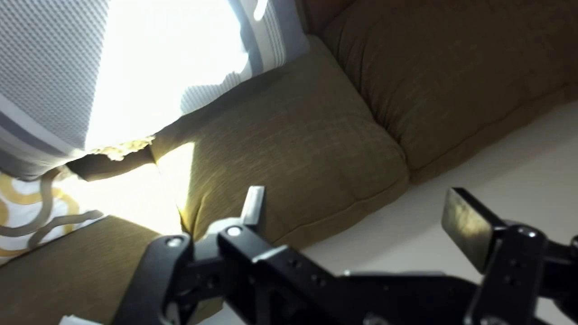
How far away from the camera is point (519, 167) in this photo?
0.895 m

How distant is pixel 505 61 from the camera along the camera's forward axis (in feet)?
2.495

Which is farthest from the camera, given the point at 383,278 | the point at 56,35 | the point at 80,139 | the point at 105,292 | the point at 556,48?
the point at 556,48

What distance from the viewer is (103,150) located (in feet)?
2.409

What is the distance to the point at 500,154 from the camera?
2.988ft

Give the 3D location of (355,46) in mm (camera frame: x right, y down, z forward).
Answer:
(162, -295, 835)

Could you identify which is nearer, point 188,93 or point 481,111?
point 188,93

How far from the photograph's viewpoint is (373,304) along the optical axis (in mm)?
75

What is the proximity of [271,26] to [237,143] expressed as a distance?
0.272 meters

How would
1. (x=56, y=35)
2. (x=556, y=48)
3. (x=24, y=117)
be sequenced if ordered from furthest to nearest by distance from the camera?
(x=556, y=48), (x=24, y=117), (x=56, y=35)

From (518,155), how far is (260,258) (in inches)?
40.41

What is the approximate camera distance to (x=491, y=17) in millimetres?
772

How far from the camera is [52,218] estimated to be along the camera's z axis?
678 mm

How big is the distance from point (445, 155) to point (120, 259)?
78.1 centimetres

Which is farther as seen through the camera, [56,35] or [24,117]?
[24,117]

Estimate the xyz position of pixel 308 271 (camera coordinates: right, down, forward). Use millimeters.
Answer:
(5, 29, 88)

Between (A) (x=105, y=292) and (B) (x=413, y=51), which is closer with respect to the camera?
(A) (x=105, y=292)

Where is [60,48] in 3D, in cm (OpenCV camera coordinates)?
(-30.2, -15.1, 43.3)

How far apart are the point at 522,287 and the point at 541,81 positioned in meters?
0.886

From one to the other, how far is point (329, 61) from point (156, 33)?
468mm

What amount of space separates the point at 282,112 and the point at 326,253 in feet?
1.311

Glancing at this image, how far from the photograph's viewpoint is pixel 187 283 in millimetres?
106

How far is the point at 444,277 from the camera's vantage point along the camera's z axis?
0.096m
